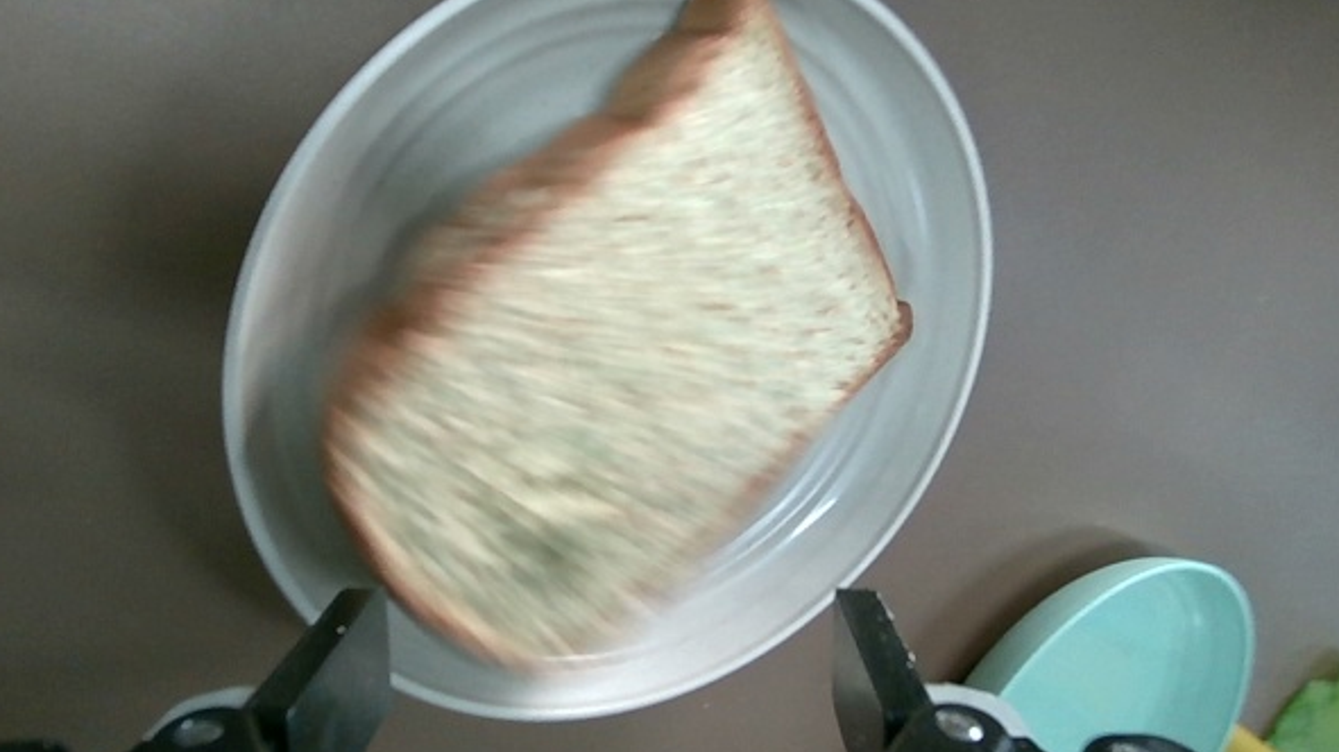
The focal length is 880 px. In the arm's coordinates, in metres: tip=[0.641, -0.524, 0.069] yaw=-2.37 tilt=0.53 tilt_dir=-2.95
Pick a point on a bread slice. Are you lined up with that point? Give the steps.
Bread slice: at (642, 318)
Going straight down, the gripper lands at: (562, 536)
Gap right in the picture ~ 0.023 m
Gap up in the picture ~ 0.044 m
Picture right, in the arm's axes = (cos(yaw), sin(yaw)) = (cos(-2.37), sin(-2.37)) = (-0.717, -0.697)
Picture up, in the arm's axes = (-sin(yaw), cos(yaw)) = (0.697, -0.717)
Move = gap right * picture right + gap up * picture up = 0.023 * (-0.717, -0.697) + 0.044 * (0.697, -0.717) = (0.014, -0.048) m
Goal = tip + move = (0.641, -0.524) + (0.014, -0.048) = (0.655, -0.572) m
Length of the move = sqrt(0.014**2 + (-0.048)**2) = 0.050 m
Lined up (within 0.02 m)? 0.050 >= 0.02, so no
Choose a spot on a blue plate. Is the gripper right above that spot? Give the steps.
Blue plate: at (1140, 648)
Going straight down, the gripper lands at: (562, 536)
Gap right in the picture ~ 0.293 m
Gap up in the picture ~ -0.198 m
Picture right, in the arm's axes = (cos(yaw), sin(yaw)) = (cos(-2.37), sin(-2.37)) = (-0.717, -0.697)
Picture up, in the arm's axes = (-sin(yaw), cos(yaw)) = (0.697, -0.717)
Move = gap right * picture right + gap up * picture up = 0.293 * (-0.717, -0.697) + (-0.198) * (0.697, -0.717) = (-0.348, -0.062) m
Goal = tip + move = (0.641, -0.524) + (-0.348, -0.062) = (0.293, -0.586) m
Length of the move = sqrt((-0.348)**2 + (-0.062)**2) = 0.353 m
Lined up (within 0.02 m)? 0.353 >= 0.02, so no
